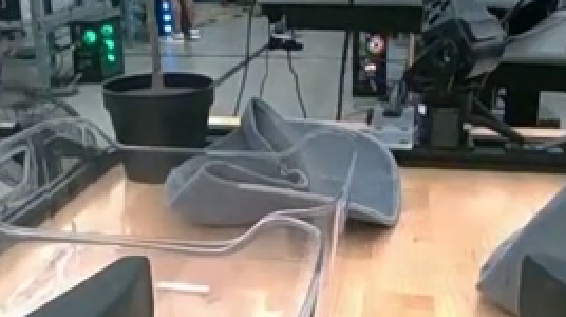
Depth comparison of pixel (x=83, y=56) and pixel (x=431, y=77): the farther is pixel (x=83, y=56).
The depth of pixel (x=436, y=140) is 777 mm.
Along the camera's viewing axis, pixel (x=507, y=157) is 743 mm out.
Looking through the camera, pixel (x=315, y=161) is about 683 mm away.
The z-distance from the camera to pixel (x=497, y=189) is 690 mm.
